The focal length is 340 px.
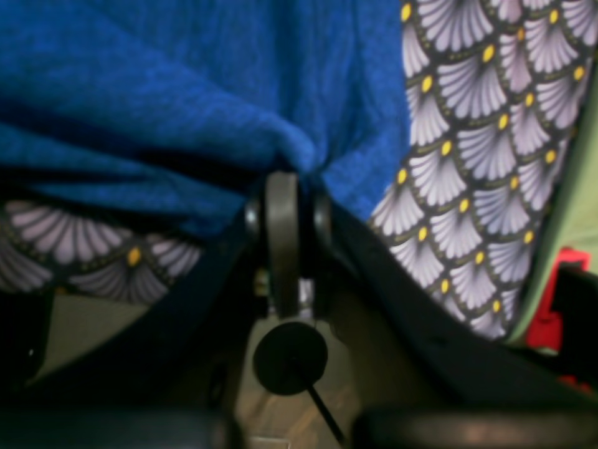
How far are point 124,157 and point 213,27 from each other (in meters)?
0.05

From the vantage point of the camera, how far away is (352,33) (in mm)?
115

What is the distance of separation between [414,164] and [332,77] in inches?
2.16

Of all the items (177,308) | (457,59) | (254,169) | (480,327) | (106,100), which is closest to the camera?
(177,308)

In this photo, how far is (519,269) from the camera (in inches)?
7.01

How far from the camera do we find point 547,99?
0.529ft

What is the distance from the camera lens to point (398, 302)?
0.215ft

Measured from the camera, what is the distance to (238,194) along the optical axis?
0.366 feet

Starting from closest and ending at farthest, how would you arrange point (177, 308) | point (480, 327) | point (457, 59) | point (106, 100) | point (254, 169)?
point (177, 308)
point (106, 100)
point (254, 169)
point (457, 59)
point (480, 327)

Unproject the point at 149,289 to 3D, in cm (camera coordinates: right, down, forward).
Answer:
(-5.2, 2.3, 12.0)

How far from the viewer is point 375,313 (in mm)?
68

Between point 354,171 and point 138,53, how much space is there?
2.88 inches

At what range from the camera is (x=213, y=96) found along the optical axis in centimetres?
10.0

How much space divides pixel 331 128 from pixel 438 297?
9.7 centimetres

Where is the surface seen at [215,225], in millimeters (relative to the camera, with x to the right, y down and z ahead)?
(-27, 0, 111)

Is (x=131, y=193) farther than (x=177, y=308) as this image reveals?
Yes

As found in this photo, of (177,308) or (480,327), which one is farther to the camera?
(480,327)

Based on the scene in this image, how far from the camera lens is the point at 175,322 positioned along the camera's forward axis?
6.2 cm

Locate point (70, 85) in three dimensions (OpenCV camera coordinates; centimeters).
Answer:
(-5.8, -3.5, 8.6)

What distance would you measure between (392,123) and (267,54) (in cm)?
4.9

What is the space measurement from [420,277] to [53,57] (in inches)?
6.00

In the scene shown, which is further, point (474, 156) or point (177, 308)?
point (474, 156)

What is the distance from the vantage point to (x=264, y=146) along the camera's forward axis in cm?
10.5
